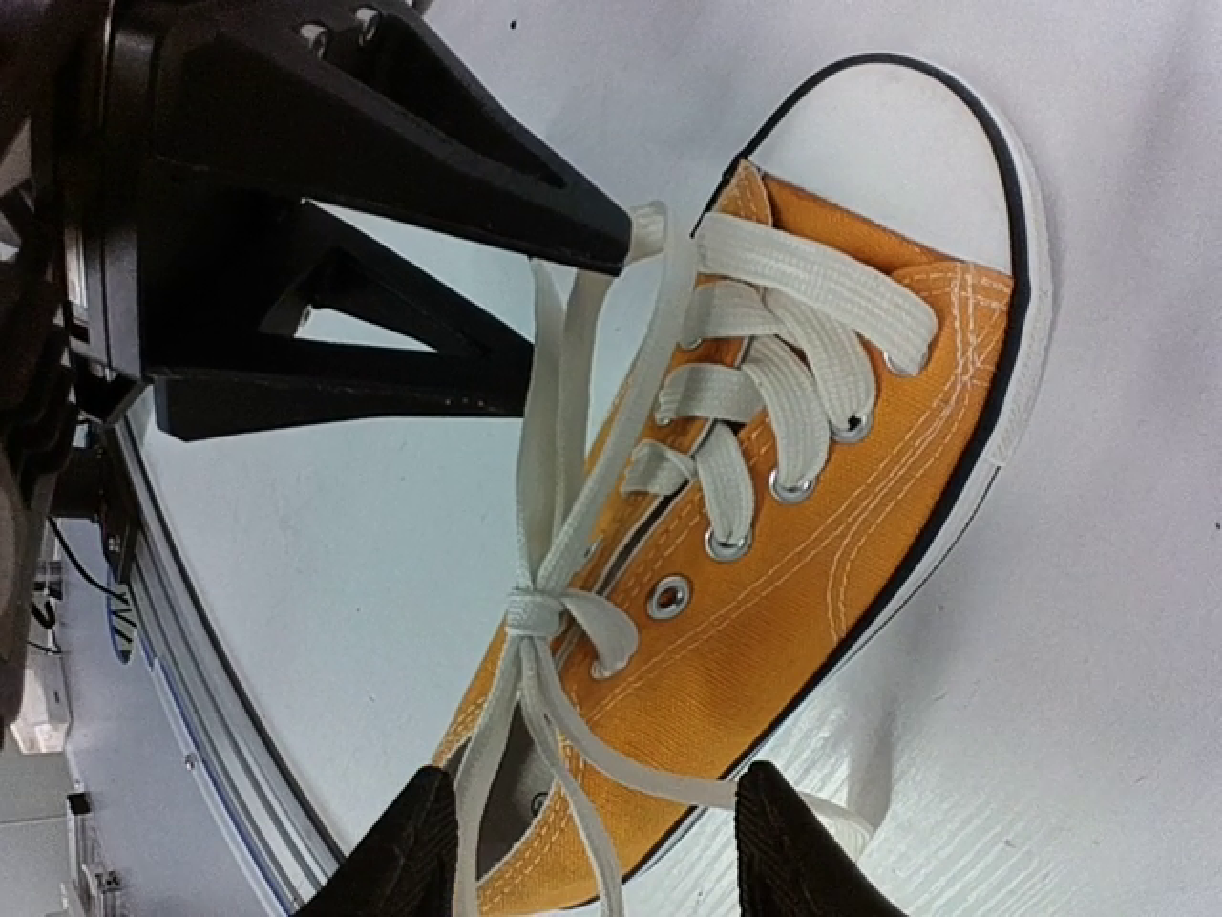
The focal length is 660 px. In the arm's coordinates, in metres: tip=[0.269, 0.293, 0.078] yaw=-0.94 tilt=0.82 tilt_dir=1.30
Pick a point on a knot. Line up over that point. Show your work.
Knot: pixel (531, 612)
Where the gripper would land: (715, 730)
Gap right in the picture ~ -0.013 m
Gap up in the picture ~ 0.028 m
Picture right, in the arm's axes = (cos(yaw), sin(yaw)) = (cos(-0.94), sin(-0.94)) = (0.590, -0.808)
Picture up, in the arm's axes = (-sin(yaw), cos(yaw)) = (0.808, 0.590)
Move = gap right * picture right + gap up * picture up = -0.013 * (0.590, -0.808) + 0.028 * (0.808, 0.590) = (0.015, 0.027) m
Target = tip + move = (0.269, 0.293) + (0.015, 0.027) = (0.284, 0.320) m
Distance to move = sqrt(0.015**2 + 0.027**2) = 0.031 m
Lined up before the move (within 0.02 m)? 0.031 >= 0.02, so no
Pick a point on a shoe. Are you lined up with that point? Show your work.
Shoe: pixel (821, 409)
Where the gripper would land: (715, 730)
Gap right in the picture ~ 0.026 m
Gap up in the picture ~ 0.063 m
Picture right, in the arm's axes = (cos(yaw), sin(yaw)) = (cos(-0.94), sin(-0.94)) = (0.590, -0.808)
Picture up, in the arm's axes = (-sin(yaw), cos(yaw)) = (0.808, 0.590)
Move = gap right * picture right + gap up * picture up = 0.026 * (0.590, -0.808) + 0.063 * (0.808, 0.590) = (0.066, 0.016) m
Target = tip + move = (0.269, 0.293) + (0.066, 0.016) = (0.335, 0.309) m
Distance to move = sqrt(0.066**2 + 0.016**2) = 0.068 m
Lined up (within 0.02 m)? 0.068 >= 0.02, so no
